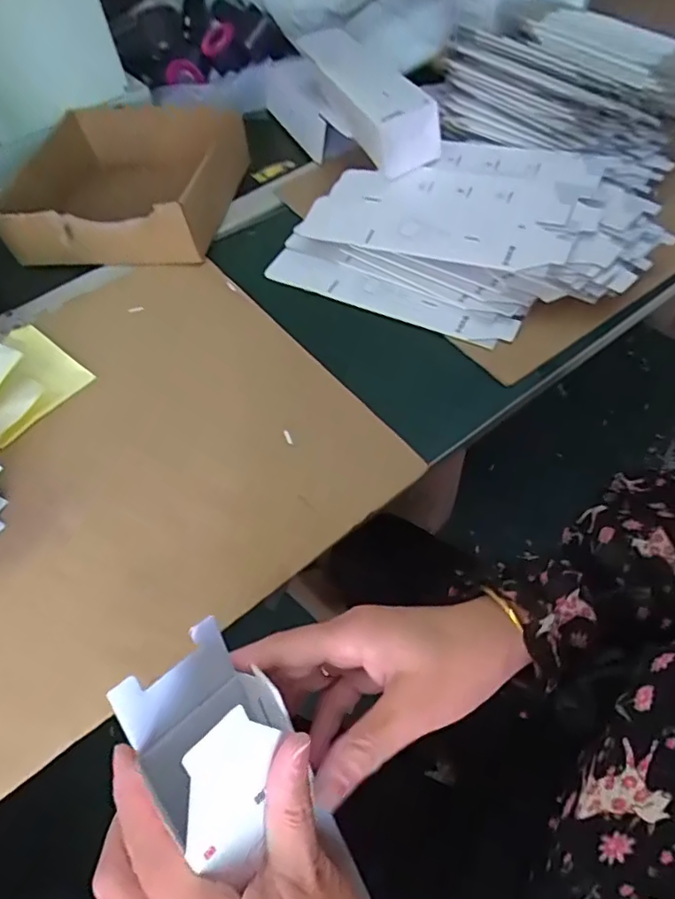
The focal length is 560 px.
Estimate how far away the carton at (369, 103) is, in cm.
65.2
